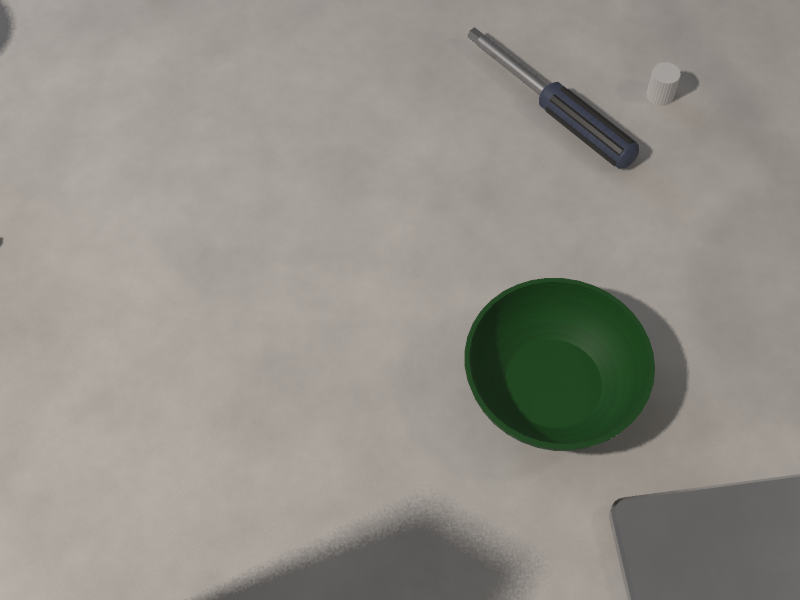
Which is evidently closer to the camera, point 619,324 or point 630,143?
point 619,324

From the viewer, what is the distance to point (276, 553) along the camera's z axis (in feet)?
2.025

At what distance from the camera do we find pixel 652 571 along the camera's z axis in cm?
59.7

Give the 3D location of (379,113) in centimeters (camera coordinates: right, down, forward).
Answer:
(-1.4, -13.1, 76.7)

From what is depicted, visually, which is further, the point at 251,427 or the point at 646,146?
the point at 646,146

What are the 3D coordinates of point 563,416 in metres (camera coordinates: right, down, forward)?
(0.097, 0.069, 0.650)

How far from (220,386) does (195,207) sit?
5.28 inches

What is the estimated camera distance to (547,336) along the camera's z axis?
675 mm

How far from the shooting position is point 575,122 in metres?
0.740

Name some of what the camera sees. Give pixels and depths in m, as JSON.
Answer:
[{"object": "screwdriver", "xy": [567, 108], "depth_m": 0.741}]

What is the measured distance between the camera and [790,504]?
613 mm

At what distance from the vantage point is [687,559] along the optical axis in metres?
0.599

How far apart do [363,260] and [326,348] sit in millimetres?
67

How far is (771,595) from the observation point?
1.933 feet

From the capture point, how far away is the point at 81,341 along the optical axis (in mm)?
685

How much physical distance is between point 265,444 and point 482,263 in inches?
7.15

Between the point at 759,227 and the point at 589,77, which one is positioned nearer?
the point at 759,227

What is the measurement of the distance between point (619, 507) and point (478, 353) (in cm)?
12.0
